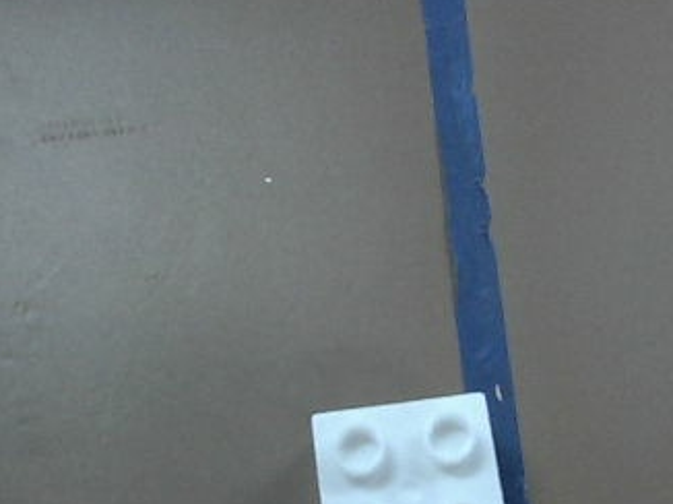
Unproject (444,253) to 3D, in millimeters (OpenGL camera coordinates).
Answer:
(23, 0, -203)

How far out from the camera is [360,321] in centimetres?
19.8

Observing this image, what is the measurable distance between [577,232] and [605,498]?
5.6 cm

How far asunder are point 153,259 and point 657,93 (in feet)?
0.383

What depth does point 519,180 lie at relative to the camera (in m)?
0.208

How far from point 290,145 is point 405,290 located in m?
0.042

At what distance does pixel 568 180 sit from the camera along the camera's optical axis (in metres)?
0.208

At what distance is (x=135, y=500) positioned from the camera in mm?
186

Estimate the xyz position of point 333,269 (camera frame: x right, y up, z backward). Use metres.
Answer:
(-0.001, -0.004, -0.202)

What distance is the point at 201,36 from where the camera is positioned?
22.5 cm

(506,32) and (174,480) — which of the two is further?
(506,32)

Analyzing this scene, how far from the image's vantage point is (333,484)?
166 mm

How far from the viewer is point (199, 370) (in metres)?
0.195

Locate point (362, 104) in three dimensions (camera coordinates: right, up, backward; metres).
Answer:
(0.006, 0.033, -0.217)

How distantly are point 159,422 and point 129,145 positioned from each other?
0.207 feet

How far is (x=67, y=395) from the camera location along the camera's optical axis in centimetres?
19.4

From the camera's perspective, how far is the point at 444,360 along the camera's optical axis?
0.194m

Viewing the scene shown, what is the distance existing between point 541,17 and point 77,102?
0.107m

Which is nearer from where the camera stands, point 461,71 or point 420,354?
point 420,354

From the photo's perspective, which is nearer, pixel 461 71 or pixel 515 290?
pixel 515 290

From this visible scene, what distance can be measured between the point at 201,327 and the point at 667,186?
4.09 inches
